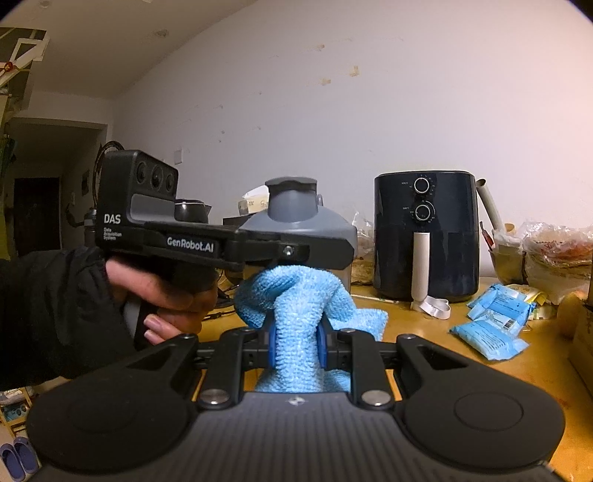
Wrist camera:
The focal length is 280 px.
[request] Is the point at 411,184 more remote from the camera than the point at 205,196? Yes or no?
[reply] No
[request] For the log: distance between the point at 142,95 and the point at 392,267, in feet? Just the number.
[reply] 8.1
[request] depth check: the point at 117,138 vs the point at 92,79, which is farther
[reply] point at 117,138
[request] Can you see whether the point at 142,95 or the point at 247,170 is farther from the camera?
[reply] point at 142,95
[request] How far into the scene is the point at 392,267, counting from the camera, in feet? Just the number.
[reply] 1.9
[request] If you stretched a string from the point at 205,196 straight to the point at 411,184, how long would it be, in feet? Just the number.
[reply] 4.1
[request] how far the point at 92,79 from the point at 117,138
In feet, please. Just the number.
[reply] 2.3
